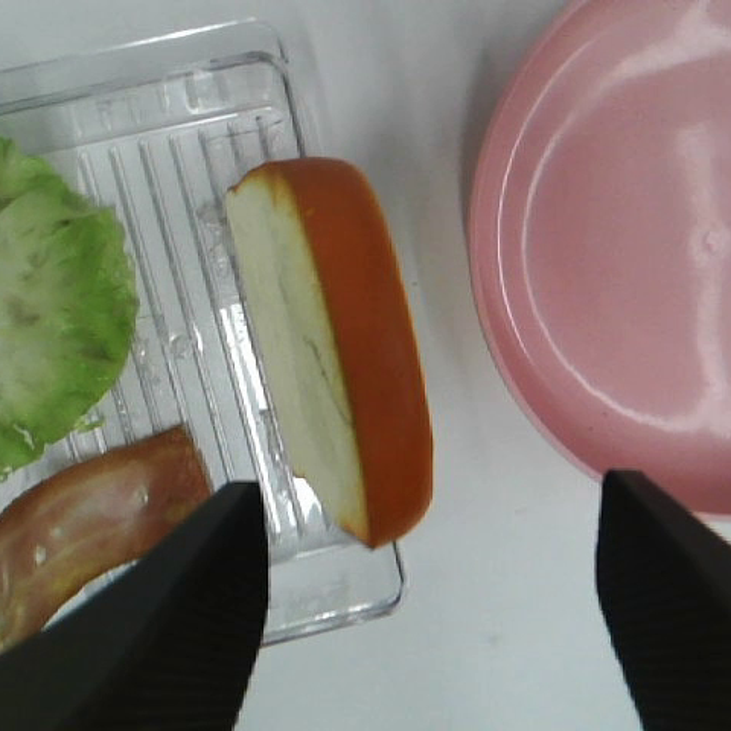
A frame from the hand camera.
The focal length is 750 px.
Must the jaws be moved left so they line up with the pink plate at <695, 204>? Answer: no
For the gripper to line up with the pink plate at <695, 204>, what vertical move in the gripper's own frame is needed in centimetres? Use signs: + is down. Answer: -1.3
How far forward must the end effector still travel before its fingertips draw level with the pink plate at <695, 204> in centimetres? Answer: 19.5
